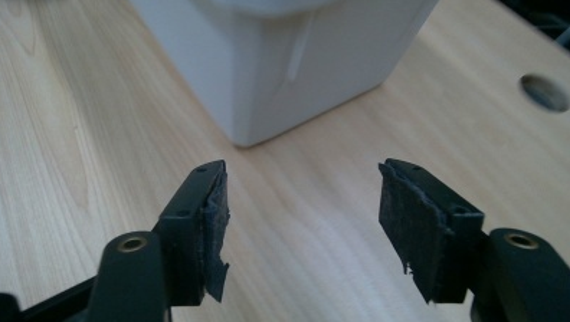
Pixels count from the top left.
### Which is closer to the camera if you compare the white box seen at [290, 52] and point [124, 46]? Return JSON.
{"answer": "white box seen at [290, 52]"}

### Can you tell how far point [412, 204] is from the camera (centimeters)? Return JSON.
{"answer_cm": 8.4}

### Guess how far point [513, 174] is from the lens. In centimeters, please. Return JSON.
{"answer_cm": 25.3}

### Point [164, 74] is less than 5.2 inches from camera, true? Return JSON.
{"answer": false}

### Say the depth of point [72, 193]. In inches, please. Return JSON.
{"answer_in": 7.3}

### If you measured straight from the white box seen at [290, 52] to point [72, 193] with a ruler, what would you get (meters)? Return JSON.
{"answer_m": 0.153}

